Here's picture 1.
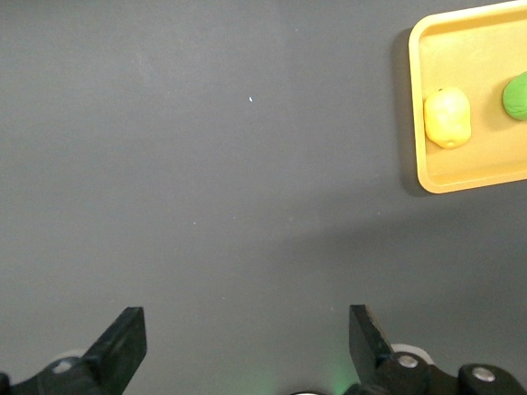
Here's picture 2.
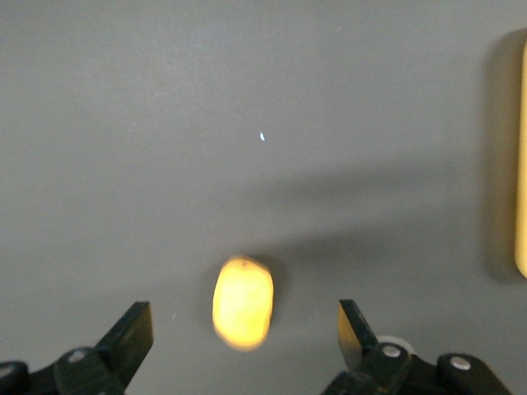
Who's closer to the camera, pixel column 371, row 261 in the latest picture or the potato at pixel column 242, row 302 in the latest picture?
The potato at pixel column 242, row 302 in the latest picture

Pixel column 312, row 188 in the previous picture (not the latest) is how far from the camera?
22.8 inches

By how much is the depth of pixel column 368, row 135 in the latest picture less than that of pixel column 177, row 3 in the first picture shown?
7.7 inches

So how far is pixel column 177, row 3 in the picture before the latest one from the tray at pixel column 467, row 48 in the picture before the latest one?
17.4 inches

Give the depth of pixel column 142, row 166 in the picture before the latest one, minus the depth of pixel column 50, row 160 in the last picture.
9.8 inches

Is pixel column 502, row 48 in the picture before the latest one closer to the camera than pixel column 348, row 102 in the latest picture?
No

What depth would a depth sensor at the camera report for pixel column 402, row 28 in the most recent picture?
11.7 inches

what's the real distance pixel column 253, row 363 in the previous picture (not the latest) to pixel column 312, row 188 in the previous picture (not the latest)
13.8 inches

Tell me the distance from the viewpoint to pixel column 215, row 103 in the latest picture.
12.2 inches

